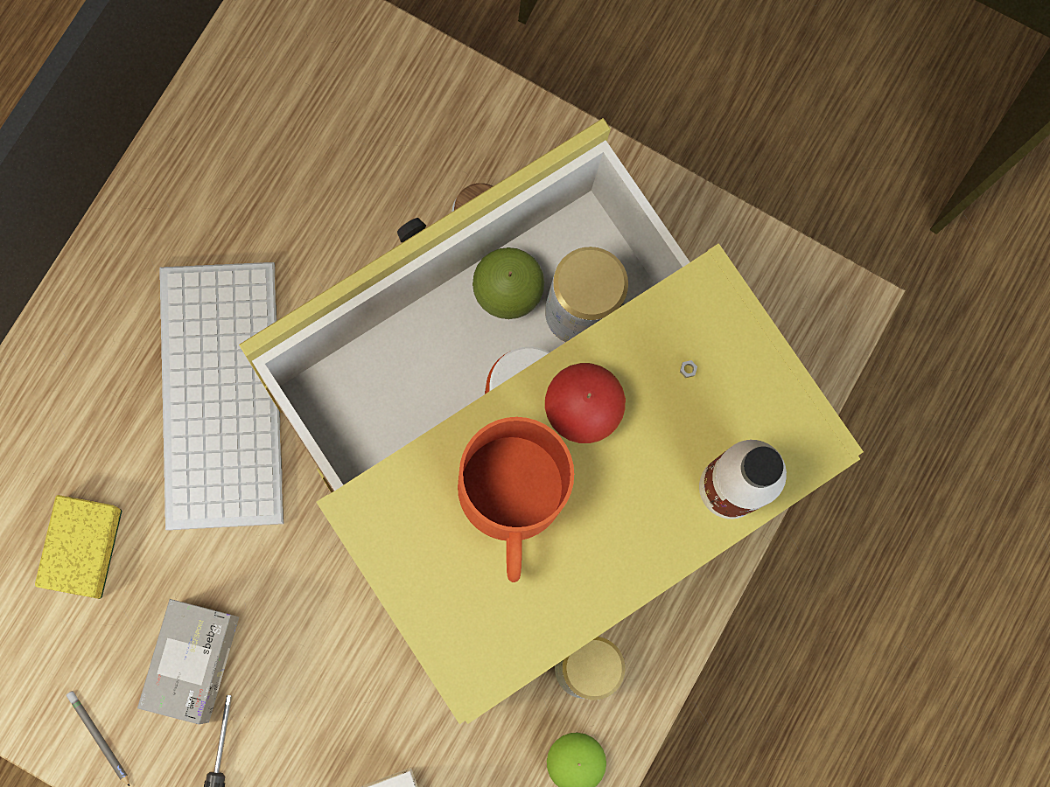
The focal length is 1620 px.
the keyboard @ (218, 399) depth from viewpoint: 1.8 m.
sensor-to-pen @ (97, 737) distance: 1.8 m.
point (184, 713) distance from viewpoint: 1.7 m.
Distance (the can @ (584, 291), the pen @ (97, 737)): 0.8 m.
